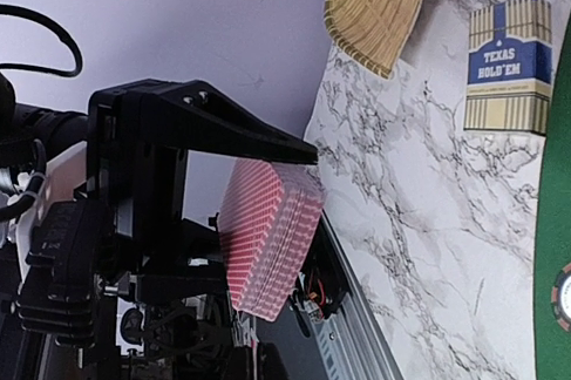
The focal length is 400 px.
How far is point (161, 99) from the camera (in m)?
0.162
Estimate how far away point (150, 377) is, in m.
2.949
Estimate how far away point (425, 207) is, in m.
0.329
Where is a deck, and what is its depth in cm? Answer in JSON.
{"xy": [270, 237], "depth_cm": 15.4}
